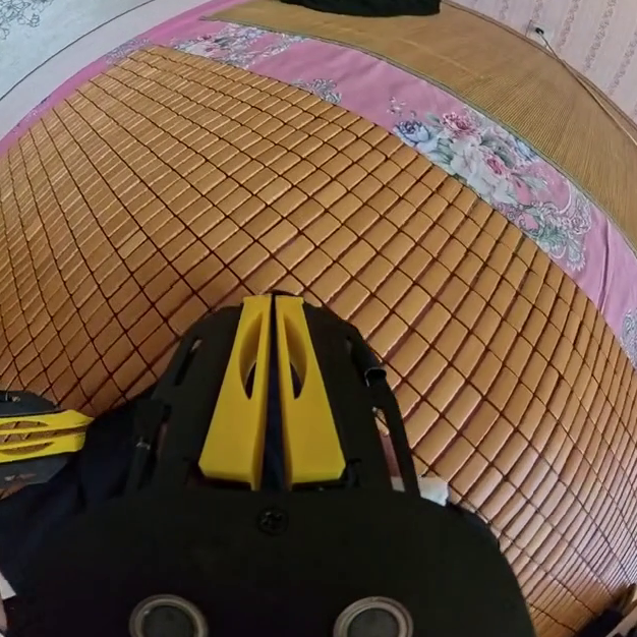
Which is farther out, point column 53, row 304 or point column 402, row 61?
point column 402, row 61
closest to cam between point column 319, row 120 and point column 245, row 292?
The closer one is point column 245, row 292.
How far off is point column 342, row 226 from whoever took this picture in cm?
The depth is 27.2 centimeters.
Please report the distance between the lens and point column 240, row 292. [cm]
Somewhere near 24.8 centimeters.
I want to know how far point column 491, row 224 is from the camera. [cm]
Around 28.2 centimeters.
